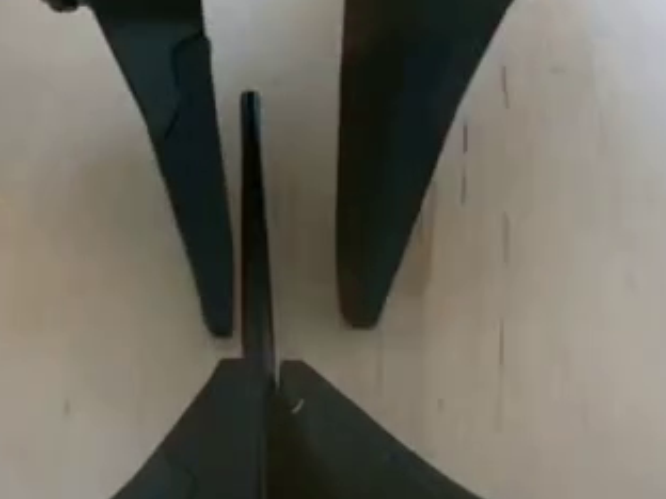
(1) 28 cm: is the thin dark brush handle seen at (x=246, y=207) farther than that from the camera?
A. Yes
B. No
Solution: B
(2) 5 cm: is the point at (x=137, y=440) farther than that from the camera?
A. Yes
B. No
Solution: A
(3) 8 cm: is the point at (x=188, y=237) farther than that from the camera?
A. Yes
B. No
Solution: A
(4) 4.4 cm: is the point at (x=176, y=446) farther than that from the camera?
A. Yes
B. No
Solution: A
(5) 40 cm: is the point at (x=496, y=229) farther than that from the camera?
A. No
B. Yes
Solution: A
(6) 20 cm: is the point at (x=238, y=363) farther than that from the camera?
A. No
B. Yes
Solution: A
